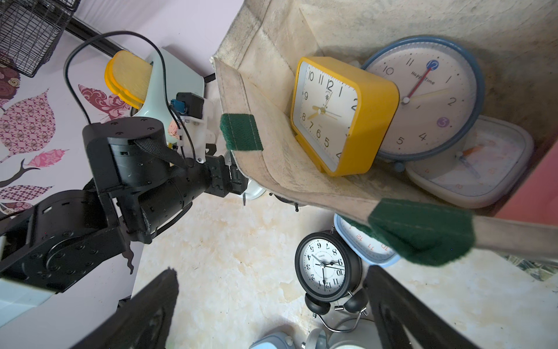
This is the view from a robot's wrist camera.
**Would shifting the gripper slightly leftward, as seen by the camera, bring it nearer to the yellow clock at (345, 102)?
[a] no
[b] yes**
[a]

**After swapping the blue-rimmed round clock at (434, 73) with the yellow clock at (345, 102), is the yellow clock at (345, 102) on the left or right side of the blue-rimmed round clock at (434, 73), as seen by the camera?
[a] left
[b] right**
[b]

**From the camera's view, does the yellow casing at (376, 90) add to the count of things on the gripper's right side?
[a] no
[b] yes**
[b]

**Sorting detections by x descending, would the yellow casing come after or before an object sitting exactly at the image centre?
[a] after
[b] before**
[b]

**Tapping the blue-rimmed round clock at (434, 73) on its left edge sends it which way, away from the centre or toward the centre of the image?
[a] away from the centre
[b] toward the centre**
[a]

